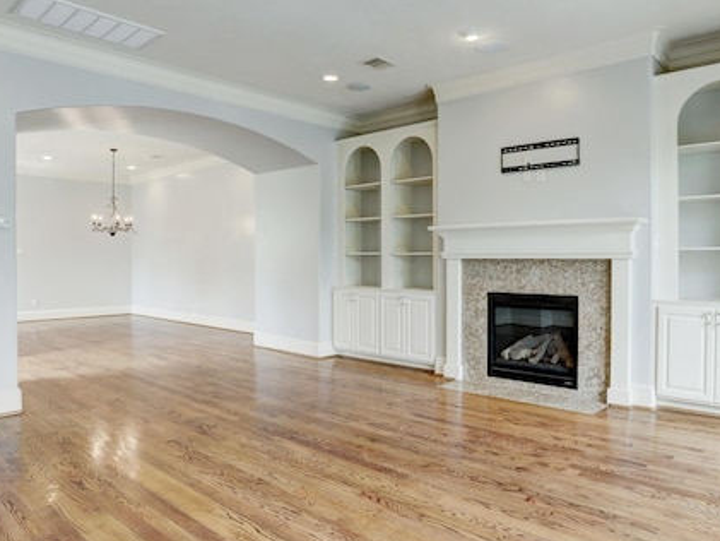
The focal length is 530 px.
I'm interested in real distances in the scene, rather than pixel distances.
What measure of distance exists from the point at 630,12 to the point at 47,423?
530 centimetres

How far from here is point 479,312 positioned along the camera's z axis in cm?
534

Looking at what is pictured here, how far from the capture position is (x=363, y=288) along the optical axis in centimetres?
657

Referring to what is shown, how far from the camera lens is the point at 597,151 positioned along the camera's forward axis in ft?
14.8

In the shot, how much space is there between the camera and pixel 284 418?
4189 mm

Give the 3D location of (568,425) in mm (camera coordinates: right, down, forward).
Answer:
(1552, 1147, 3892)

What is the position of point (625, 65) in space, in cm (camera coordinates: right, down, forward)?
(222, -170, 434)

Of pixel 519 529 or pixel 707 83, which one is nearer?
pixel 519 529

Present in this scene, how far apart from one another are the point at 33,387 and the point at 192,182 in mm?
5915

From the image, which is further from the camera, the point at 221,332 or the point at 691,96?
the point at 221,332

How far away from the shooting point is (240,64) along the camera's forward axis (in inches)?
199

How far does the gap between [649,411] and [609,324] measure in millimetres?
758

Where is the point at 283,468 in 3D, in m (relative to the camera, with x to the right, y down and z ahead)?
(-0.45, 1.16, 3.19)

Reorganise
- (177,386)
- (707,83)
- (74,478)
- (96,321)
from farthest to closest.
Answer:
(96,321) → (177,386) → (707,83) → (74,478)

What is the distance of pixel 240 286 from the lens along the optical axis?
9.35 meters

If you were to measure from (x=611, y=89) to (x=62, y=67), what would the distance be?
4.64 metres

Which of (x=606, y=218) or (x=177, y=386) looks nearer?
(x=606, y=218)

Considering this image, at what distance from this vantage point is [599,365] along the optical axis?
455 centimetres

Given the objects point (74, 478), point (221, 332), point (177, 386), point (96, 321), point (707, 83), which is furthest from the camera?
point (96, 321)

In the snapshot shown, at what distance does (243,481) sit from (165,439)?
1019mm

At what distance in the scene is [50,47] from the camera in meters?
4.48

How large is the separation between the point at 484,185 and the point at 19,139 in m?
7.05

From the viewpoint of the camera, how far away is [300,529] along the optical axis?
96.5 inches
